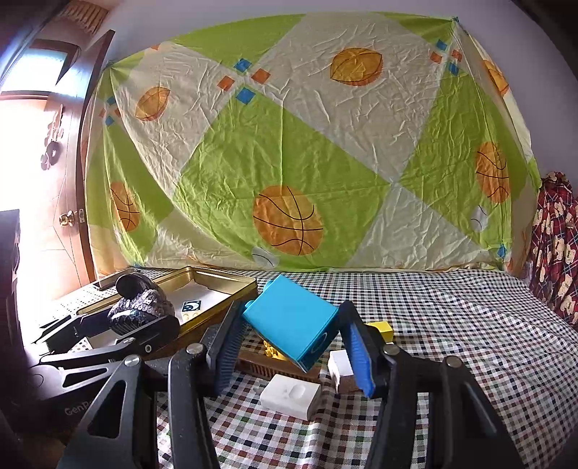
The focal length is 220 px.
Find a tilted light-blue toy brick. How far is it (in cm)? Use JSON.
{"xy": [289, 323], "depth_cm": 9.9}
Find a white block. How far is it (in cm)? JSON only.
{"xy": [291, 395], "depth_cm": 16.7}
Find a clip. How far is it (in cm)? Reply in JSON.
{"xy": [141, 306], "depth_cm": 13.3}
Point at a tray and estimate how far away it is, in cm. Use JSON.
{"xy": [223, 279], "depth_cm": 41.8}
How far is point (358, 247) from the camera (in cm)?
48.0
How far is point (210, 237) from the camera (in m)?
0.55
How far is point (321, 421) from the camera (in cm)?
14.7
